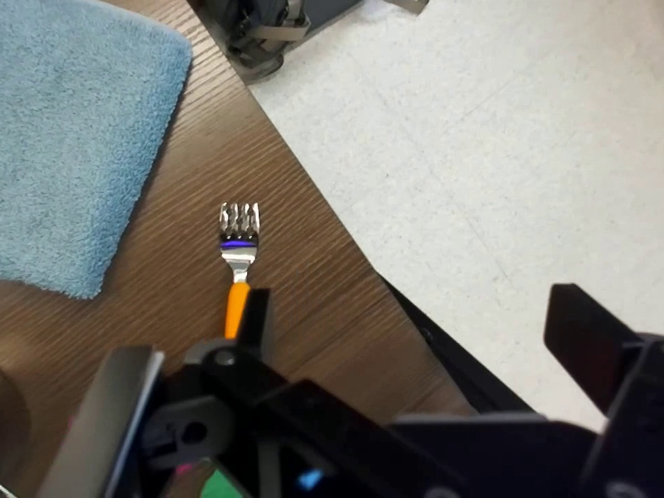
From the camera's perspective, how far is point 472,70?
110.9cm

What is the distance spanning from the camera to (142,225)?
0.319 meters

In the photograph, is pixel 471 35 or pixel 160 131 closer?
pixel 160 131

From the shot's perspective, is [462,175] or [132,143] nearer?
[132,143]

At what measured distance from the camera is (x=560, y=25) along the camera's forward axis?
3.769 ft

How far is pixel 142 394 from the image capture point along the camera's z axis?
98mm

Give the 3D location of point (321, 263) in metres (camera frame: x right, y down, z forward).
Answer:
(-0.007, 0.010, 0.342)

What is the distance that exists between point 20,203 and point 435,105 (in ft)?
3.099

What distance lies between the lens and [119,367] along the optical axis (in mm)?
107

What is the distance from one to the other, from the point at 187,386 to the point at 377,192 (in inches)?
38.74

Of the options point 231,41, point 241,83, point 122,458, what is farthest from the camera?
point 231,41

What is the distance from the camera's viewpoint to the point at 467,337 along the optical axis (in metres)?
1.121

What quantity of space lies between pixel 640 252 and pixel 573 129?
0.332 metres

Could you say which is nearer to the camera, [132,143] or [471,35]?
[132,143]

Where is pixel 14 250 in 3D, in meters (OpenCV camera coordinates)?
(-0.179, 0.001, 0.283)

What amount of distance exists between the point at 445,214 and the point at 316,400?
1047 millimetres

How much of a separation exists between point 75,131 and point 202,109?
76 millimetres

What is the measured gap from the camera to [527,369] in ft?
3.765

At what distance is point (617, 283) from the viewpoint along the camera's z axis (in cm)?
118.7

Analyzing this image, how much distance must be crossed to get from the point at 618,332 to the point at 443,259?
39.33 inches

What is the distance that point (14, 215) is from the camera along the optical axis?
0.285 m

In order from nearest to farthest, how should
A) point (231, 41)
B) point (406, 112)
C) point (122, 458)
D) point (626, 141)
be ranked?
point (122, 458) → point (231, 41) → point (406, 112) → point (626, 141)

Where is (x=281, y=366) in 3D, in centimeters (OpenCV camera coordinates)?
(-3.4, 7.9, 33.9)
